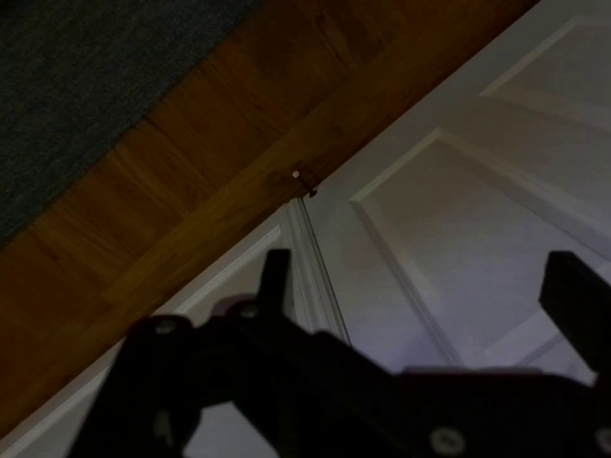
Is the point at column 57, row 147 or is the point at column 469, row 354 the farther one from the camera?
the point at column 57, row 147
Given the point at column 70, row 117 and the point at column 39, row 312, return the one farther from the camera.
the point at column 39, row 312
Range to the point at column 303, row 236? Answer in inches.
40.6 inches
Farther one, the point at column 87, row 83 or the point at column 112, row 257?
the point at column 112, row 257
